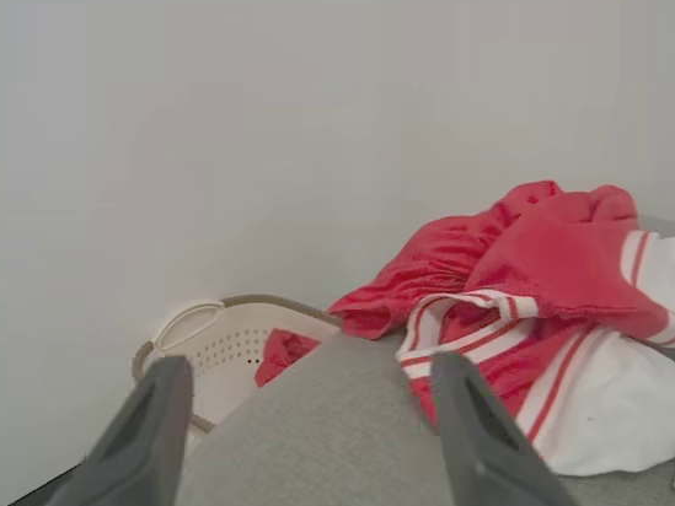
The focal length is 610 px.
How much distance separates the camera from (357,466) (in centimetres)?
29.8

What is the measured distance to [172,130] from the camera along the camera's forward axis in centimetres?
68.0

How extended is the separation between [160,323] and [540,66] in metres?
0.55

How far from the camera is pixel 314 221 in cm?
92.1

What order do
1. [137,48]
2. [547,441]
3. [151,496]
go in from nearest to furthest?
[151,496]
[547,441]
[137,48]

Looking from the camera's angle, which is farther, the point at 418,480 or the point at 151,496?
the point at 418,480

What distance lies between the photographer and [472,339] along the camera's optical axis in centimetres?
32.1

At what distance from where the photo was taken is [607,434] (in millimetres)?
274

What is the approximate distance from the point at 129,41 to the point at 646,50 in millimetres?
529

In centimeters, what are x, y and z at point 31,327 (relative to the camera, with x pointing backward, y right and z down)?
(-61.8, -31.8, 7.8)

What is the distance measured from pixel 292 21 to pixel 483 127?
276mm

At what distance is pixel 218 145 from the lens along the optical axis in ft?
2.42

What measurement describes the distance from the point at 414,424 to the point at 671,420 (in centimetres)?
11.8

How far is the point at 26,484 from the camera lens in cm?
67.3

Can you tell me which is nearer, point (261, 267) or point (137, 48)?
point (137, 48)

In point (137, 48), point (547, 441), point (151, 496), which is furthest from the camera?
point (137, 48)

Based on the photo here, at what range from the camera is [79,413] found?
702mm

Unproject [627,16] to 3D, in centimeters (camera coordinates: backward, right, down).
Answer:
(-63.8, 29.9, -24.4)

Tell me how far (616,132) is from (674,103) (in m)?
0.07

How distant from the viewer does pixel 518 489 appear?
73mm

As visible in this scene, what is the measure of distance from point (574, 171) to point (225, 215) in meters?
0.43

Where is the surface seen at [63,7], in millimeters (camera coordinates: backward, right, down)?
(-548, -250, -223)

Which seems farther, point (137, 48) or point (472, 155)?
point (472, 155)
